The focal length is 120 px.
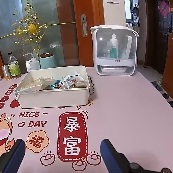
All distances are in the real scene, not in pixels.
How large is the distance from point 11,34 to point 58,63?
1.402ft

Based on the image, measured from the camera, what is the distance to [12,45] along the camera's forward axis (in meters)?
0.772

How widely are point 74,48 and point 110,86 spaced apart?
1.314 feet

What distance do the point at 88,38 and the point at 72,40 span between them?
112 millimetres

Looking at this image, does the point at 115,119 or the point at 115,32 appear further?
the point at 115,32

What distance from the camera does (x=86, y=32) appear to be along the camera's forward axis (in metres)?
0.788

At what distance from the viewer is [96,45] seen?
26.11 inches

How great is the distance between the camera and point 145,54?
3124 millimetres

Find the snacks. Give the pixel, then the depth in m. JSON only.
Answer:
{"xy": [60, 84], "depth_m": 0.580}

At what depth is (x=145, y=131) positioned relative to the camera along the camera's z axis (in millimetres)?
378

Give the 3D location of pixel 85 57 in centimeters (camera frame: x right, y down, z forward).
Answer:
(-0.4, -20.8, 87.7)

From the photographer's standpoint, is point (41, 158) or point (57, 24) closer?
point (41, 158)

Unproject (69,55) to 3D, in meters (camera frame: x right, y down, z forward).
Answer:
(-0.115, -0.228, 0.883)

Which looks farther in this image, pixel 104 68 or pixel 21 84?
pixel 104 68

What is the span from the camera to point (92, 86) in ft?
2.106

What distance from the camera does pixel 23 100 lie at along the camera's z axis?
45.4 cm

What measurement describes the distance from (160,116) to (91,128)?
0.303 metres

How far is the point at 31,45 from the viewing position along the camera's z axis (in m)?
0.796
